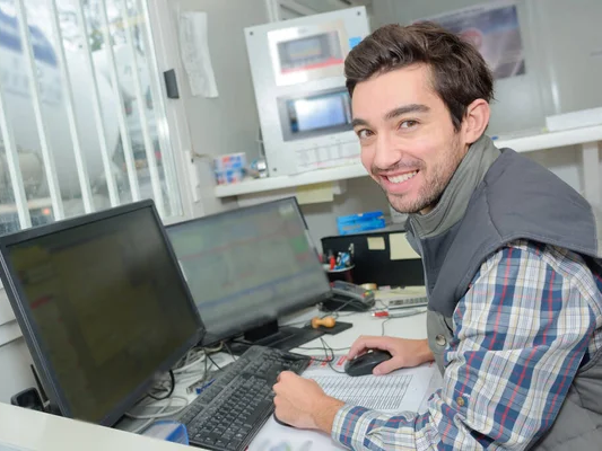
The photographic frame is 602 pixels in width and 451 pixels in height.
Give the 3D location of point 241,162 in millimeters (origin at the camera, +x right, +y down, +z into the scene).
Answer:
(-220, -230, 1843)

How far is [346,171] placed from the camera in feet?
5.54

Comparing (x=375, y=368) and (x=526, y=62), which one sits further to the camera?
(x=526, y=62)

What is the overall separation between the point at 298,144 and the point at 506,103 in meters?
2.22

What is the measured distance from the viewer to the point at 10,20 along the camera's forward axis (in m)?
1.12

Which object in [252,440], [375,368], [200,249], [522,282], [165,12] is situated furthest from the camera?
[165,12]

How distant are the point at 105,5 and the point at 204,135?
546 millimetres

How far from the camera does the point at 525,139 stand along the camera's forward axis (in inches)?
61.2

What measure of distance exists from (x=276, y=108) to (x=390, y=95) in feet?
3.03

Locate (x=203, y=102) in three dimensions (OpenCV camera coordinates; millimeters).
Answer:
(-360, -458, 1858)

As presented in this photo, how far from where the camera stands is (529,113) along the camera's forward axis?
3365mm

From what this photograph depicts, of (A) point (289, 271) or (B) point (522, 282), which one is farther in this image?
(A) point (289, 271)

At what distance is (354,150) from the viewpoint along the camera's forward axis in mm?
1722

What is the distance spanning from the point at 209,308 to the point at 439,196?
2.19 ft

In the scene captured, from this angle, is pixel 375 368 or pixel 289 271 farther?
pixel 289 271

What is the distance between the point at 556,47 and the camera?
327 centimetres

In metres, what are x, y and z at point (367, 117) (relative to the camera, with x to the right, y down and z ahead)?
(0.12, -0.20, 0.92)

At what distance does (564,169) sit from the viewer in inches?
70.2

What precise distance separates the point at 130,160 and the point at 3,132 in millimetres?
416

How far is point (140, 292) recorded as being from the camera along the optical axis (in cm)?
101

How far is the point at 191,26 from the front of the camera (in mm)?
1750

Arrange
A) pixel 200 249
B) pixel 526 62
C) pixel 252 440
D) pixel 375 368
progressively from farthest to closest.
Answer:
pixel 526 62 → pixel 200 249 → pixel 375 368 → pixel 252 440

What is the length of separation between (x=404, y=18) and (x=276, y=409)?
330cm
